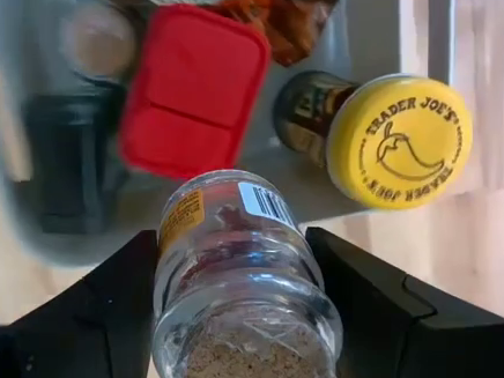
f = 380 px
Counting objects from the left edge of the photo, would the jar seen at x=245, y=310 be counted before the yellow lid seen at x=402, y=126?
yes

Would it be a mistake to describe the jar as being to the left of the yellow lid seen at x=402, y=126 in this photo?
no

Cropping slivers off the image's lower edge, which object is lost sooner, the yellow lid seen at x=402, y=126 or the jar?
the jar

